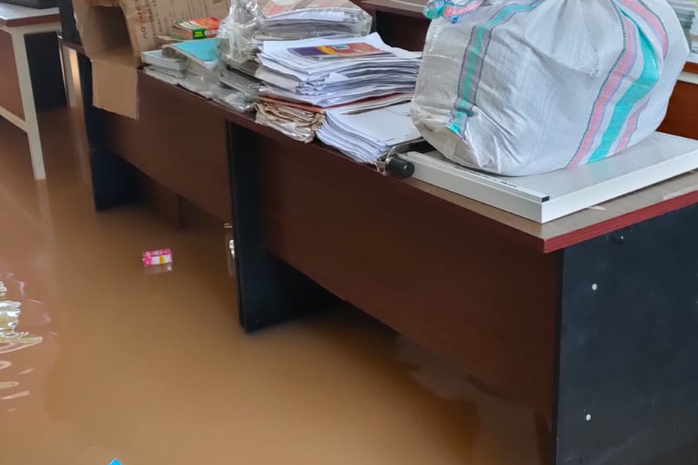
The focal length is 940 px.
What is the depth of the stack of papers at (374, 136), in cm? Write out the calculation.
Edge pixels: (317, 140), (419, 131)
Physical size ≈ 19.7 cm
Apparent size = √((419 − 317)² + (140 − 131)²) = 102 px
Distance = focal length × physical size / apparent size = 940 × 19.7 / 102 = 181.5 cm
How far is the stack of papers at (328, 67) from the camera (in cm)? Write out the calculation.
Edge pixels: (255, 76), (419, 65)
Physical size ≈ 35.2 cm
Apparent size = √((419 − 255)² + (76 − 65)²) = 164 px
Distance = focal length × physical size / apparent size = 940 × 35.2 / 164 = 201.8 cm
